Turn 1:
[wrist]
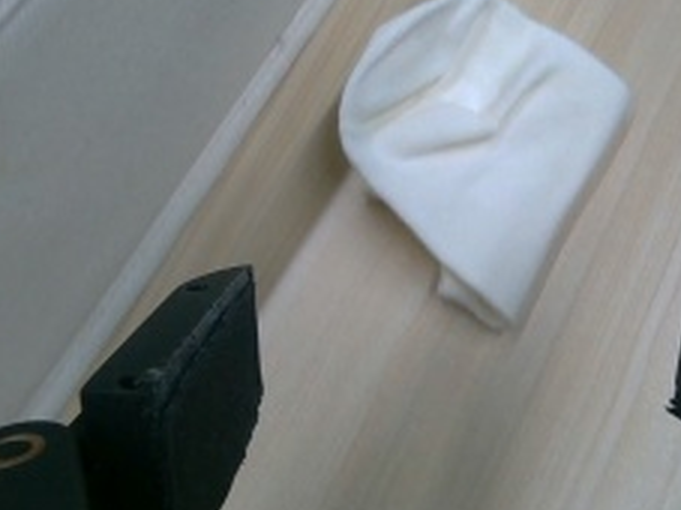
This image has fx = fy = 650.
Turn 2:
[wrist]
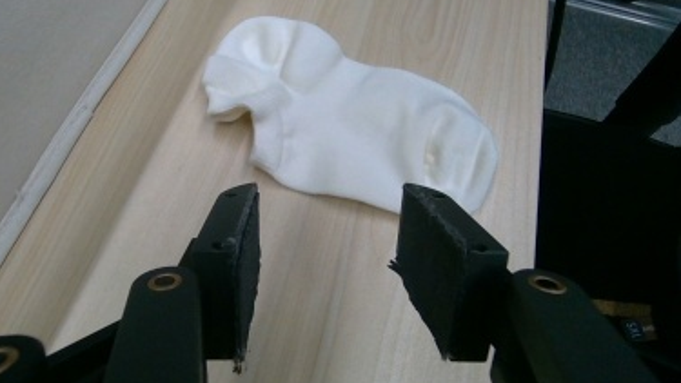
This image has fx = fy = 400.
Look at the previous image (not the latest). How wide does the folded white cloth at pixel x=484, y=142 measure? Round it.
8 cm.
